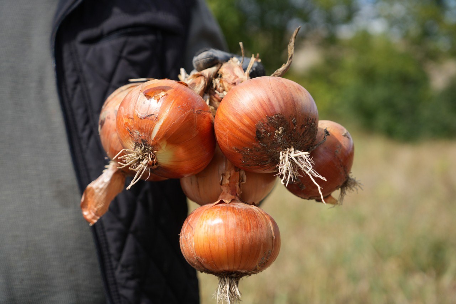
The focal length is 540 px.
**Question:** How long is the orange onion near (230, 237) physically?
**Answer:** Approximately 110 mm.

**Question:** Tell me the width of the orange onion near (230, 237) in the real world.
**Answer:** Approximately 78 mm.

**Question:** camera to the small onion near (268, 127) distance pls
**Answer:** Approximately 411 mm.

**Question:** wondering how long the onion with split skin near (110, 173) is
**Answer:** Approximately 124 mm.

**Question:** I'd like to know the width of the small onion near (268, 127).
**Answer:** Approximately 79 mm.

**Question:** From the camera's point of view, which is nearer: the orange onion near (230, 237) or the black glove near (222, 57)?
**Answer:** The orange onion.

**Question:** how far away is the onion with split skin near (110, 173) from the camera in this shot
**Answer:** Approximately 473 mm.

